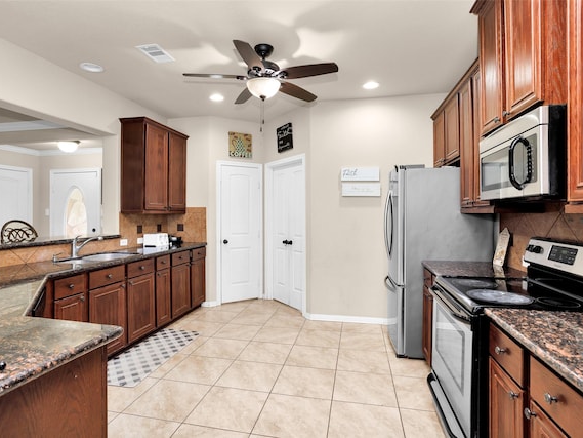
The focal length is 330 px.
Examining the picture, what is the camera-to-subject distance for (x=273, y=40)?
265 centimetres

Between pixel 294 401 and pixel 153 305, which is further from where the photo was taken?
pixel 153 305

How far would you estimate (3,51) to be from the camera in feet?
8.53

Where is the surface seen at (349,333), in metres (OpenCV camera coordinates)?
(0.65, 1.27, 3.64)

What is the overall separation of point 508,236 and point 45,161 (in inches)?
314

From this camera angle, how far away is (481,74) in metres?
2.12

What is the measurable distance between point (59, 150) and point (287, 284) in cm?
545

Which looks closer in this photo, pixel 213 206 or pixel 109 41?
pixel 109 41

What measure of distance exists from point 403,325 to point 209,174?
10.4 ft

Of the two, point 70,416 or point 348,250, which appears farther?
point 348,250

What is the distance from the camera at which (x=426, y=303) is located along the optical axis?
283cm

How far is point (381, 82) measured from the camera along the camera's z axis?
3504 mm

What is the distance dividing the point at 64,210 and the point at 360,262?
5918mm

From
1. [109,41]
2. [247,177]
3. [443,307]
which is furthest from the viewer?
[247,177]

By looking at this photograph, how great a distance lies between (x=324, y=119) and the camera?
407cm

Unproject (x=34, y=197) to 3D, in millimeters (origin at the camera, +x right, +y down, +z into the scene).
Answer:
(-5164, -431, 6533)

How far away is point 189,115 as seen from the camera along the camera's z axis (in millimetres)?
4649

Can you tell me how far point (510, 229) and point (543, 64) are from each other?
1592mm

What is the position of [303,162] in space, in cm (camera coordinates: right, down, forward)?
(16, -73, 422)

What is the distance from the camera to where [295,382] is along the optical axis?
2608 mm

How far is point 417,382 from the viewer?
8.56ft

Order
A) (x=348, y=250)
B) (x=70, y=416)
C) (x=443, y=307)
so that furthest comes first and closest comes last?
1. (x=348, y=250)
2. (x=443, y=307)
3. (x=70, y=416)

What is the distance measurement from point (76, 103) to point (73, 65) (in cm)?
37
